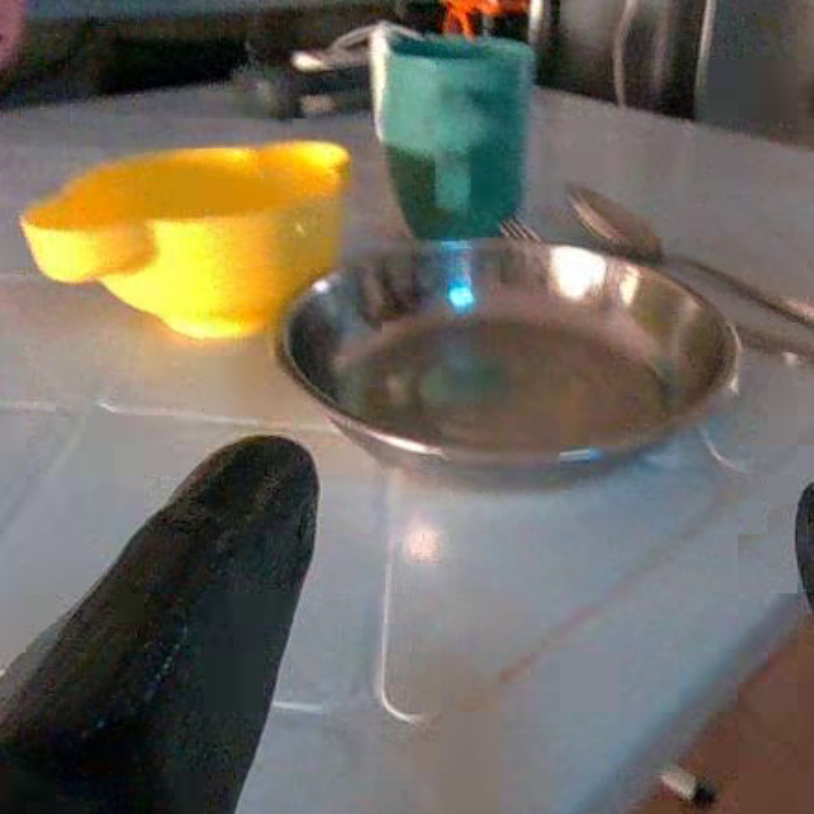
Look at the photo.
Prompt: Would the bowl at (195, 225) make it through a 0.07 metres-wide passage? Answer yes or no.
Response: No.

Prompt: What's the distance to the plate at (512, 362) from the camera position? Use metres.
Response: About 0.303 metres from the camera.

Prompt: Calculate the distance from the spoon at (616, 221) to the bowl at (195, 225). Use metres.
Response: Roughly 0.222 metres.

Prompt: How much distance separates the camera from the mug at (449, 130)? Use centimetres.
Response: Looks like 35.2 centimetres.

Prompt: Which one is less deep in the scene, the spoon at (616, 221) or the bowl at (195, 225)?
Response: The bowl, I think.

